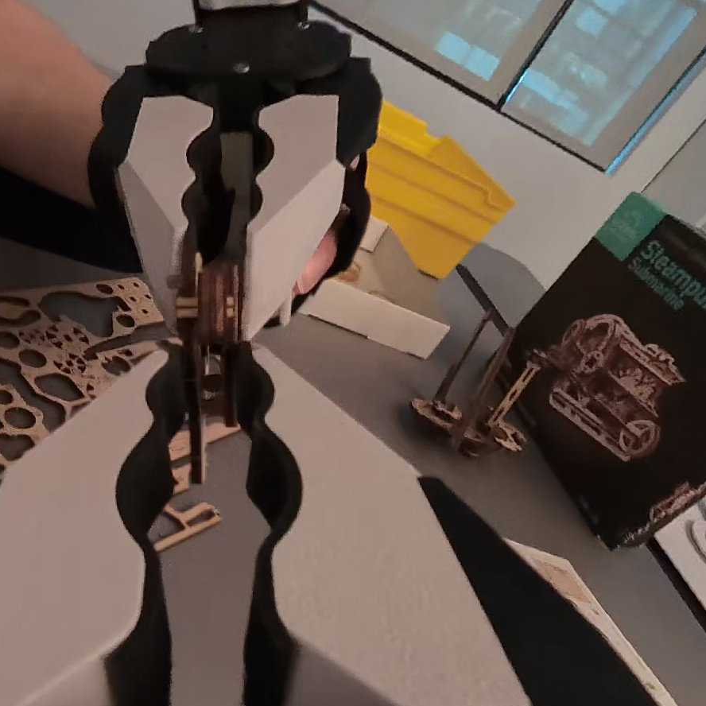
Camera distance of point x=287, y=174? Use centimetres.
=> Estimated at 18.3 centimetres.
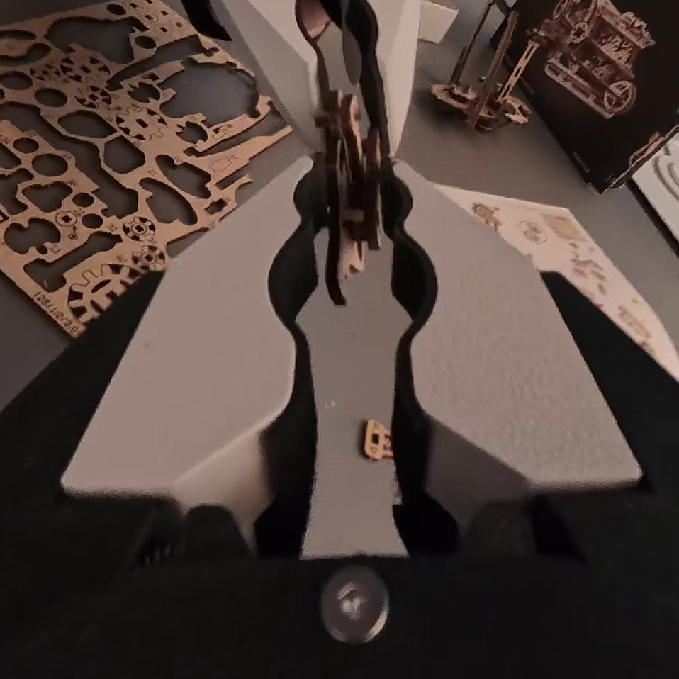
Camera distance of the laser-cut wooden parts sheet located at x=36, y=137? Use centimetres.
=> Estimated at 23.6 centimetres.
